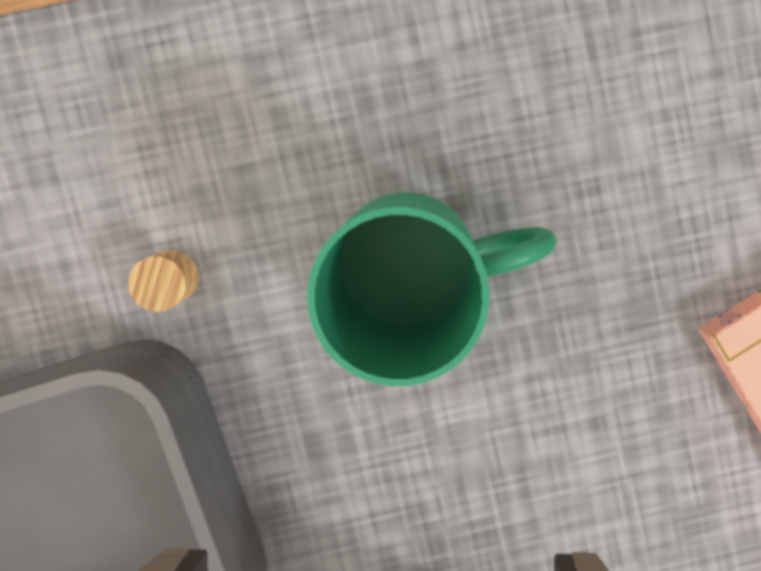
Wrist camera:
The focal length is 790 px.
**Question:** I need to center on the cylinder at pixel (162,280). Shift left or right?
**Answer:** left

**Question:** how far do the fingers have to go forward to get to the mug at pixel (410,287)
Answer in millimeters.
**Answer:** about 313 mm

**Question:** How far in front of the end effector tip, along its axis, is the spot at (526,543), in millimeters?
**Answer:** about 323 mm

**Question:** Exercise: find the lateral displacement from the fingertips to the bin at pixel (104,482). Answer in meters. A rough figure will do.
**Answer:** 0.18 m to the left

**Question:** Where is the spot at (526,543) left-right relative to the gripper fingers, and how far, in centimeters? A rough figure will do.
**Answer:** 4 cm to the right

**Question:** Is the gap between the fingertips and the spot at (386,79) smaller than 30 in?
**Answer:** yes

